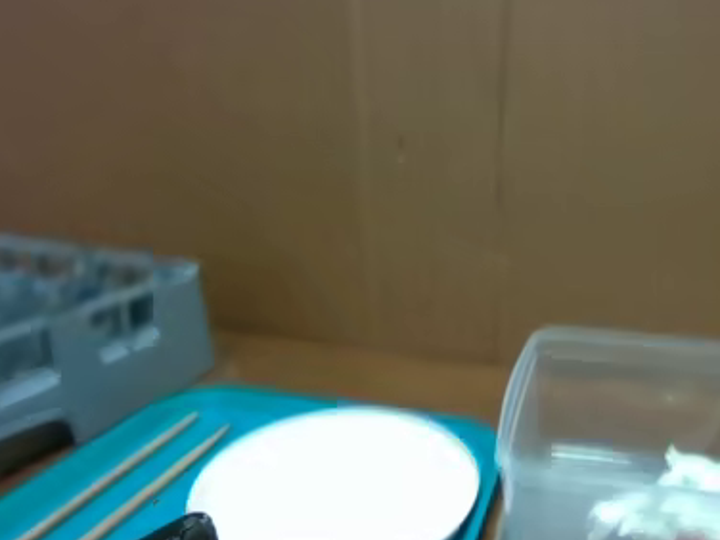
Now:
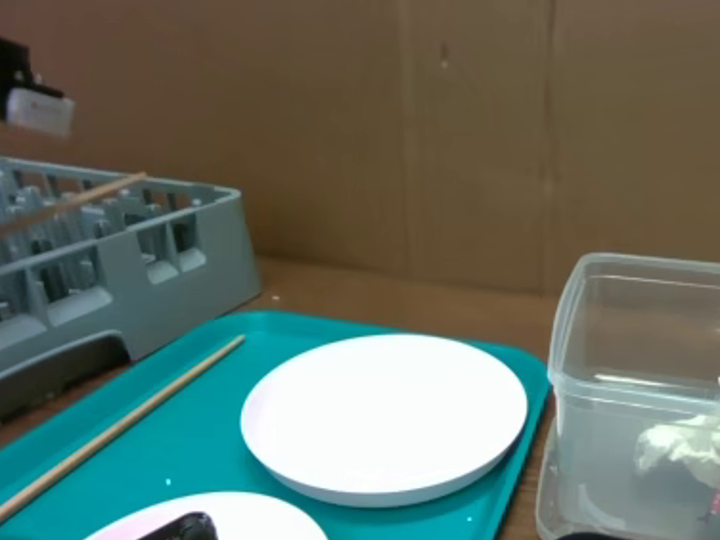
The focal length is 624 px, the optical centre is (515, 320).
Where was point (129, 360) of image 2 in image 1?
[73, 443]
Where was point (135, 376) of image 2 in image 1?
[79, 459]
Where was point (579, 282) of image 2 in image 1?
[529, 360]
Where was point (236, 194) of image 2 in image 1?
[194, 268]
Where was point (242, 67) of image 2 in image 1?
[203, 146]
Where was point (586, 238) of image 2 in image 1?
[540, 309]
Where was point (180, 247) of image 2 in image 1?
[135, 323]
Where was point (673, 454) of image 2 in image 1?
[621, 530]
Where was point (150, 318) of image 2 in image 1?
[99, 397]
